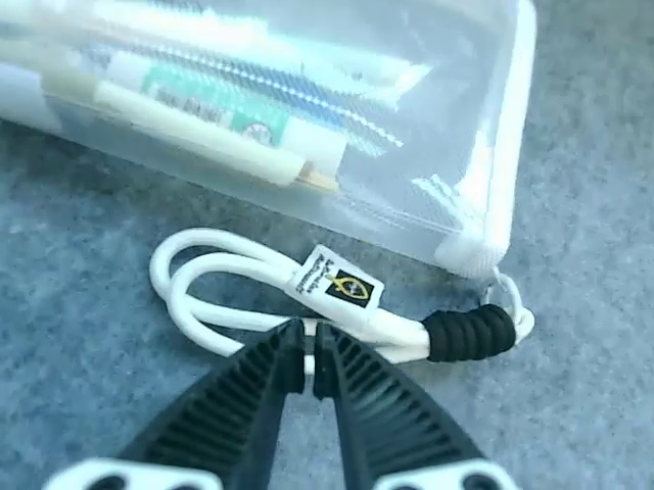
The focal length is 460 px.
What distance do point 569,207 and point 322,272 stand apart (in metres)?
0.12

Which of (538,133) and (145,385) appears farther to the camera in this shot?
(538,133)

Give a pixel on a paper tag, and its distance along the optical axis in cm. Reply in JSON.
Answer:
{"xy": [337, 287], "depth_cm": 14.4}

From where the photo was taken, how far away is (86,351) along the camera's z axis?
0.446 feet

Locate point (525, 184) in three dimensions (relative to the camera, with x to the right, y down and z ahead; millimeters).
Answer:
(81, -27, 202)

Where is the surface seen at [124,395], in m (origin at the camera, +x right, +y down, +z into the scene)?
(-0.063, 0.044, 0.135)

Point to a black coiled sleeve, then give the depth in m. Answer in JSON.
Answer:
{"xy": [469, 331], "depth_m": 0.150}

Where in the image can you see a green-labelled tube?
(205, 107)

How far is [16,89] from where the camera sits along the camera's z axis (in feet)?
0.47

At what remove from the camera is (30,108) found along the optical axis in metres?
0.15

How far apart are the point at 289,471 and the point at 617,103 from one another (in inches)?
8.98

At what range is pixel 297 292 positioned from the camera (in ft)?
0.46

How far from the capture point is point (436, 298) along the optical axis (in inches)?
6.82

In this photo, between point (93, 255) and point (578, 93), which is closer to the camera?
point (93, 255)

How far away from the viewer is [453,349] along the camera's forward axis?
0.487 ft

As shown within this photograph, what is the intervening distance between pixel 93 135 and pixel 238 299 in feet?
0.23

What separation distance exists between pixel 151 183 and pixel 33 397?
2.86 inches

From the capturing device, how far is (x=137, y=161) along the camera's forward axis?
0.16m

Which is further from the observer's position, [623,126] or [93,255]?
[623,126]

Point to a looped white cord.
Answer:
(205, 281)

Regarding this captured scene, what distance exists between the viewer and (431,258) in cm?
17.3
